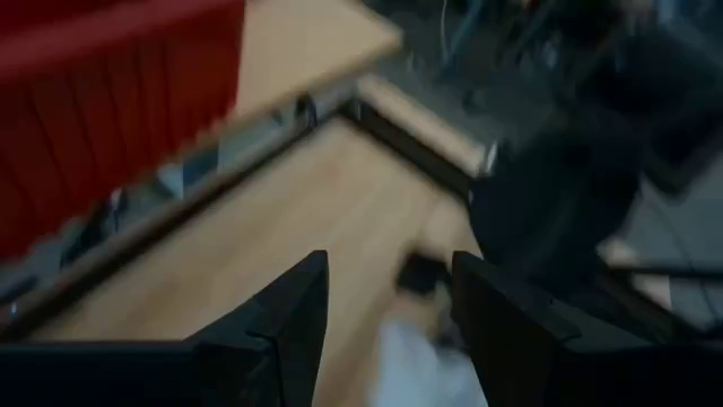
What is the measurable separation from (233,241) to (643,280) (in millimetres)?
727

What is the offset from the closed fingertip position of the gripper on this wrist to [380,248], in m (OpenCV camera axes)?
(0.013, 0.041, 0.436)

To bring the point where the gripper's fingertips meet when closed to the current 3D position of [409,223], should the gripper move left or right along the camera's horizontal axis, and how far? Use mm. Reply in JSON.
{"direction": "right", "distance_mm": 63}

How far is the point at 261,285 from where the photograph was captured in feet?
1.476

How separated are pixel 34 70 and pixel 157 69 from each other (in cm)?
9.4

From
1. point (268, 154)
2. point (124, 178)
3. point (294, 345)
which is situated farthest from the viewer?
point (268, 154)

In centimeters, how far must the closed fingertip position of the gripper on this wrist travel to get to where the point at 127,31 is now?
28.3

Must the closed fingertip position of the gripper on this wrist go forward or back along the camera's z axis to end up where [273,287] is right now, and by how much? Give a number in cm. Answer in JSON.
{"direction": "back", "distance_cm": 3.0}

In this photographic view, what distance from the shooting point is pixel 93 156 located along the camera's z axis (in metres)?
0.309

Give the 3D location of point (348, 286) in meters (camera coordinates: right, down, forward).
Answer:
(-0.021, 0.105, 0.488)

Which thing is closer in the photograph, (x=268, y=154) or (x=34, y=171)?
(x=34, y=171)

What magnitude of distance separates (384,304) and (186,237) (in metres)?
0.268

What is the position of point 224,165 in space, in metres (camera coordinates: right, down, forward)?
(-0.201, -0.060, 0.525)

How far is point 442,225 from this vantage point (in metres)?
0.618

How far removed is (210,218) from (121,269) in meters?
0.116

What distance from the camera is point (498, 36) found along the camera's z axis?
126.20 inches

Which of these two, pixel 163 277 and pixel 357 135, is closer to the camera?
pixel 163 277

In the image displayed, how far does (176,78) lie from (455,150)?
55.3 centimetres

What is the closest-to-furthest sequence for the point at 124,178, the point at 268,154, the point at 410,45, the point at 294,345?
the point at 294,345 < the point at 124,178 < the point at 268,154 < the point at 410,45

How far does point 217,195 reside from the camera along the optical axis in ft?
1.650

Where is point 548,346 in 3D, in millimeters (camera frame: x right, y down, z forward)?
(31, 23, 61)

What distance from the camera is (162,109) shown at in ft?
1.133

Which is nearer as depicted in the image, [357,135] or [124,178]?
[124,178]

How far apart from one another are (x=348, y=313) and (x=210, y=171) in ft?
0.894

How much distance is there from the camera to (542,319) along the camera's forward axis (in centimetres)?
6.6

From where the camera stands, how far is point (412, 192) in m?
0.643

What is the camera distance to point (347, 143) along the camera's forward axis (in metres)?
0.667
